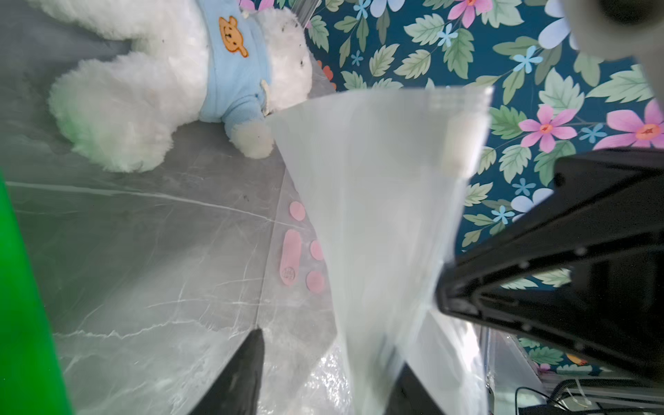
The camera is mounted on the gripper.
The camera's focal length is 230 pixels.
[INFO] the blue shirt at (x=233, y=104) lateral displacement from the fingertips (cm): left by 9.8
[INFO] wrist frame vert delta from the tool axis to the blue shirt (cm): up by 6.8
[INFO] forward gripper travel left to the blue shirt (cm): 22.2
